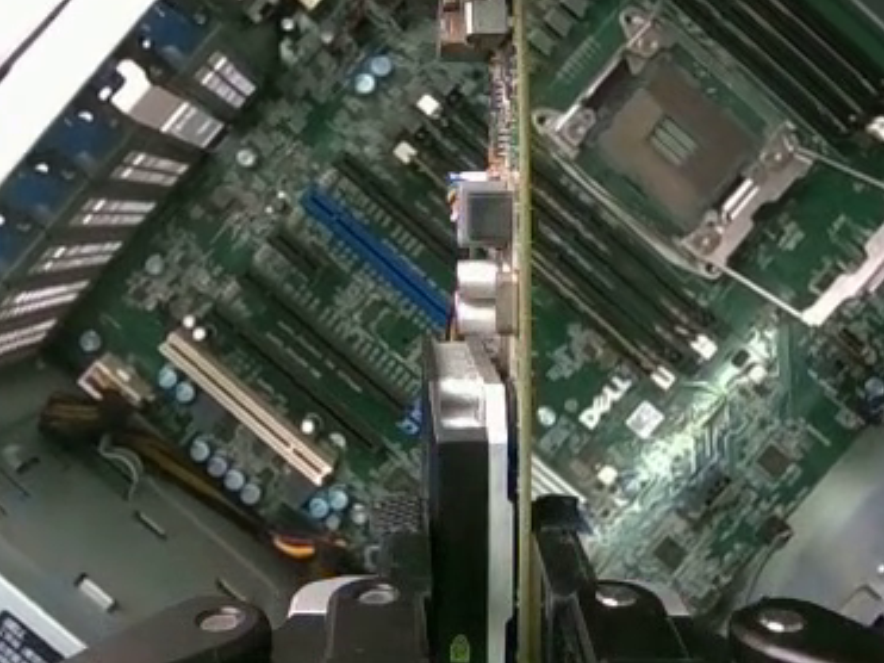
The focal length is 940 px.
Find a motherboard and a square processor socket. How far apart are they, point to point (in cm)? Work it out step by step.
Motherboard: pixel (763, 242), depth ≈ 39.4 cm
Square processor socket: pixel (668, 139), depth ≈ 39.1 cm
Offset across the image ≈ 5.9 cm
Depth offset = 39.4 − 39.1 = 0.3 cm
Straight-line distance = √(offset across the image² + depth offset²) = √(5.9² + 0.3²) = 5.9 cm
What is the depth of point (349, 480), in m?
0.391
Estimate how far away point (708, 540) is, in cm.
39.6
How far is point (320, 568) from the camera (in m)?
0.333
